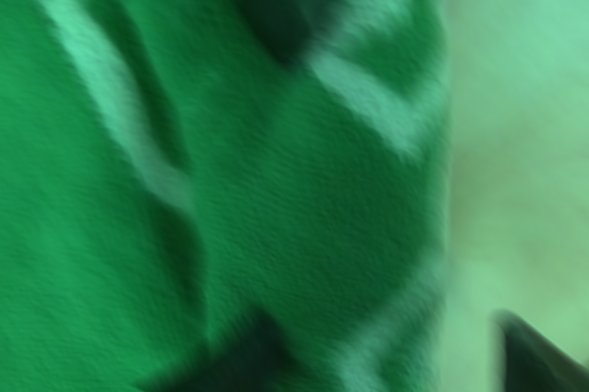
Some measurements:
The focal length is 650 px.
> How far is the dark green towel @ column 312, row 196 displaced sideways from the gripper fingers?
Left by 0.5 inches.
